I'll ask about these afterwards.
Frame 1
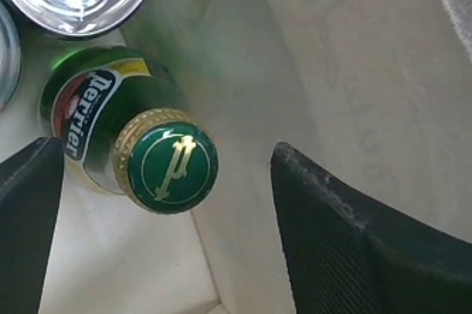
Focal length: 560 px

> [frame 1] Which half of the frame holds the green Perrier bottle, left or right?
left
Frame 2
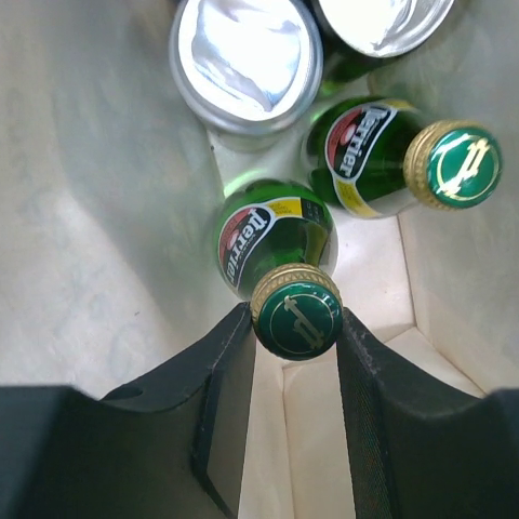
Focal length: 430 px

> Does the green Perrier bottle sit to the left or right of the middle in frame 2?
right
